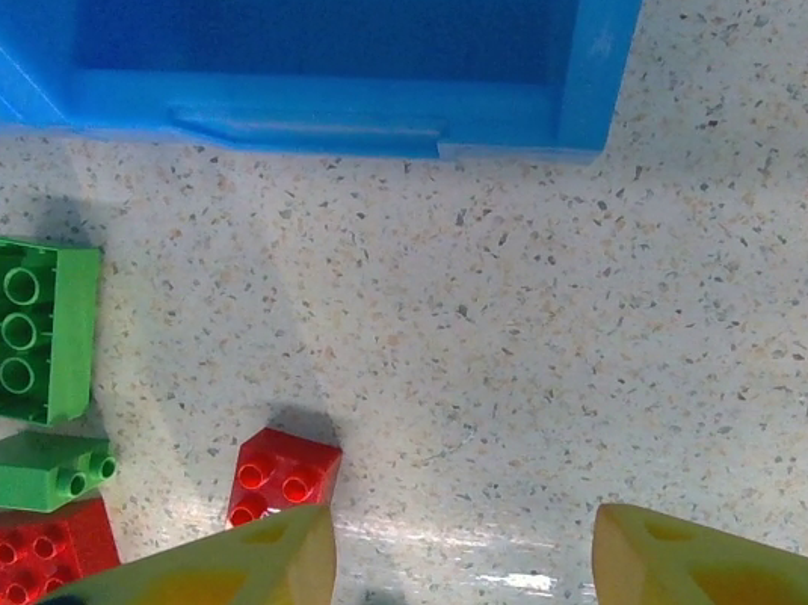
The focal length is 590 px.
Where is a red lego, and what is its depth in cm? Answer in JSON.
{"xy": [23, 554], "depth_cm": 21.6}
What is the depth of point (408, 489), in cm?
21.7
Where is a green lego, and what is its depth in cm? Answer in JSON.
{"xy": [33, 287], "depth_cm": 21.0}
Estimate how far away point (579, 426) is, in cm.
20.7
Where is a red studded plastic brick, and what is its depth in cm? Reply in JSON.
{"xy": [286, 471], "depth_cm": 20.0}
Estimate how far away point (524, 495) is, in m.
0.213
